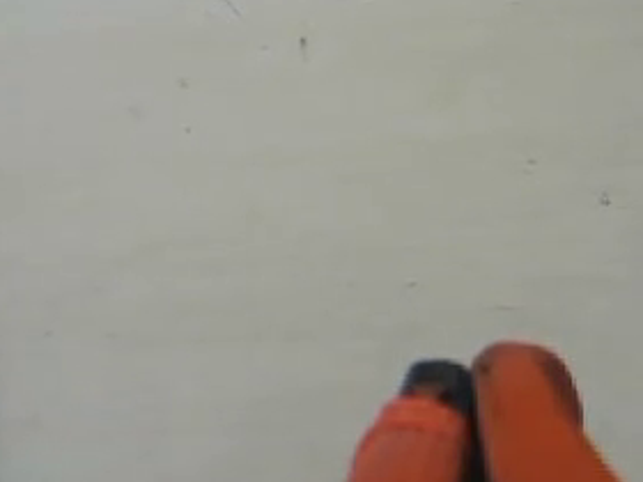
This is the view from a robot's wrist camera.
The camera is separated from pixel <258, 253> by forty-two centimetres.
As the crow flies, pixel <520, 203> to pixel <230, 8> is twenty-two centimetres.
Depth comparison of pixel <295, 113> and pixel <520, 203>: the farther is pixel <295, 113>.
